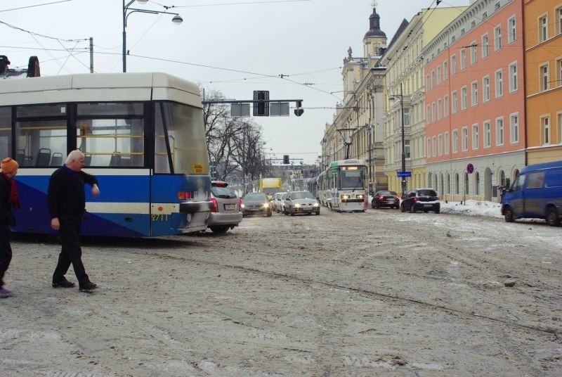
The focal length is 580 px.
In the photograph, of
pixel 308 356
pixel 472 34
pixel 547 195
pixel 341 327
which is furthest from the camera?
pixel 472 34

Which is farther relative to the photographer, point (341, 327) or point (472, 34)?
point (472, 34)

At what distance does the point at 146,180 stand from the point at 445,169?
47556mm

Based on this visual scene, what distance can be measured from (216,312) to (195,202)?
6960 mm

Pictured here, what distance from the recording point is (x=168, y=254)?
12.5 m

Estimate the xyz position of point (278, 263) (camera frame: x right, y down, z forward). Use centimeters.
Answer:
(-5, 142, 1102)

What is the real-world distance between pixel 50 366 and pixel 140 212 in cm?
833

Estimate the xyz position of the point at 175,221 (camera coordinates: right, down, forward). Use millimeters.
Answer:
(-2335, 726, 12867)

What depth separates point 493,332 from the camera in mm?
5688

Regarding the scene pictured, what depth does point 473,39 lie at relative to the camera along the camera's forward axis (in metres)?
47.9

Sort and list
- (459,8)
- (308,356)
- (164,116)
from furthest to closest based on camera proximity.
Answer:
(459,8)
(164,116)
(308,356)

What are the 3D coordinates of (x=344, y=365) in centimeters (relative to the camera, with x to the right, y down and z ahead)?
(51, 142, 465)

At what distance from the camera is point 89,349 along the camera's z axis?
5082mm

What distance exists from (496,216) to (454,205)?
36.9 ft

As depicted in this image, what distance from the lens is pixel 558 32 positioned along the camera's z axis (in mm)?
35156

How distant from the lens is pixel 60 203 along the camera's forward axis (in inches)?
291

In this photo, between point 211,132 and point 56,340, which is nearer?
point 56,340

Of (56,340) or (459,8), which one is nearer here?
(56,340)

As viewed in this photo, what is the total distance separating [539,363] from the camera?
4.70 meters

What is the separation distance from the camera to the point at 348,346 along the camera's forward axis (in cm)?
520

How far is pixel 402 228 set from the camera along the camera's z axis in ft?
66.4

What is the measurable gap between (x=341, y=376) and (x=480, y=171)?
149 ft

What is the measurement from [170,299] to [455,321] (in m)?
3.42
